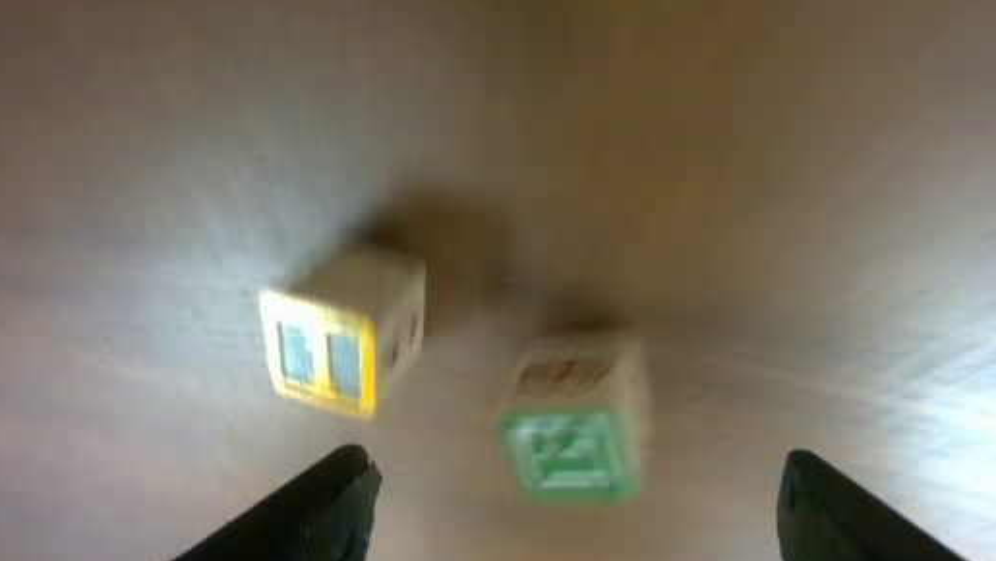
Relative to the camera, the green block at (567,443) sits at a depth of 15.1 centimeters.
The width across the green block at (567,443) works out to 2.8 centimeters.
